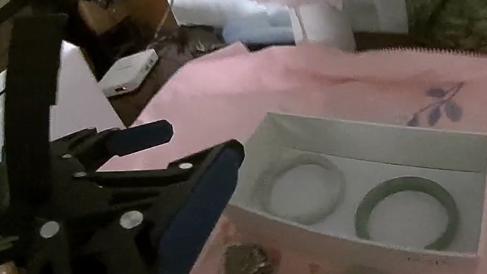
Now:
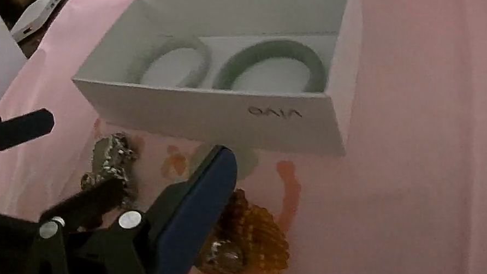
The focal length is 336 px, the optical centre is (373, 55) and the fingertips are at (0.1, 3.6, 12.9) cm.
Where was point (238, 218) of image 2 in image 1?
out of view
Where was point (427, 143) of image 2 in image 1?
out of view
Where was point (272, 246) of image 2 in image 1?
out of view
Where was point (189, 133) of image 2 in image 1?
[332, 257]
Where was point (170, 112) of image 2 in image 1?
[315, 244]
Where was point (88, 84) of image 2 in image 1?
[232, 207]
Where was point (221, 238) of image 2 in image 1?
out of view
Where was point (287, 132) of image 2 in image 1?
[434, 271]
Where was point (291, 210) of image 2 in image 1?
out of view
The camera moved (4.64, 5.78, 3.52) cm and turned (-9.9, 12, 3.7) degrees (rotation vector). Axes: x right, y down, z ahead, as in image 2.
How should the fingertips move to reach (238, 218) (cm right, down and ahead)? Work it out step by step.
Same point in image 1: out of view, so can't triangulate
Estimated depth ~ 12.5 cm
Right of the camera ~ -5.8 cm
Down from the camera ~ 7.1 cm
Offset = (right, down, depth) - fingertips = (-5.8, 7.1, 12.5) - (0.1, 3.6, 12.9) = (-5.9, 3.5, -0.4) cm
Is that point where the fingertips would close? no
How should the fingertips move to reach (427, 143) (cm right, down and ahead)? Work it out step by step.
Same point in image 1: out of view, so can't triangulate
Estimated depth ~ 16.4 cm
Right of the camera = (x - centre x) * depth / focal length = (427 - 373) * 16.4 / 336 = 2.6 cm
Down from the camera = (y - centre y) * depth / focal length = (143 - 55) * 16.4 / 336 = 4.3 cm
Offset = (right, down, depth) - fingertips = (2.6, 4.3, 16.4) - (0.1, 3.6, 12.9) = (2.5, 0.7, 3.5) cm
Is that point where the fingertips would close? no
